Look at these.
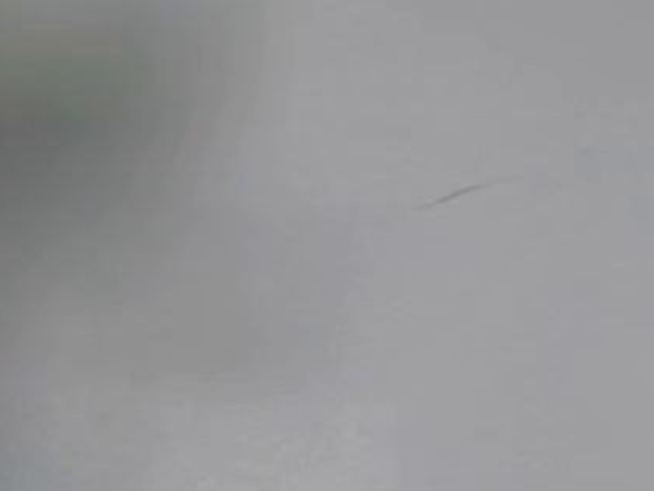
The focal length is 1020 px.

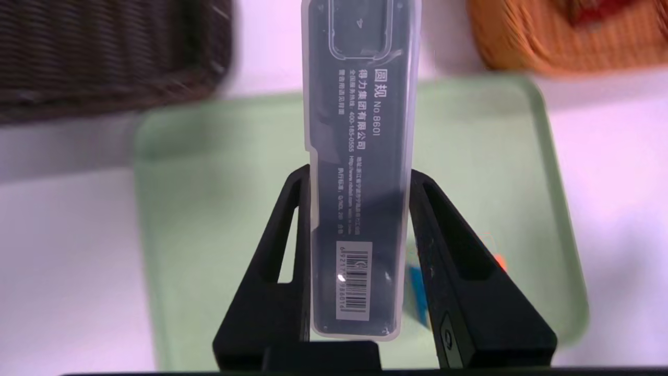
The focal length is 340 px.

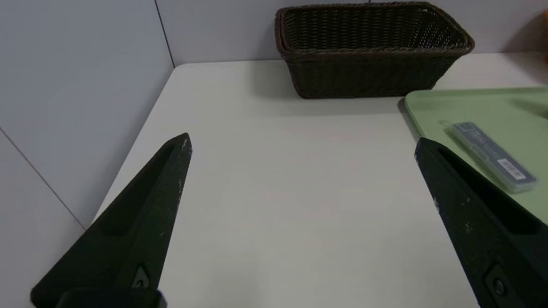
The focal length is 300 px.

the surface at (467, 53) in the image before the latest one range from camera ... 0.342 m
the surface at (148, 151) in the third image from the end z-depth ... 0.289 m
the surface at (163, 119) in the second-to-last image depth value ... 0.273 m
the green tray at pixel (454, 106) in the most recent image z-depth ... 0.483 m
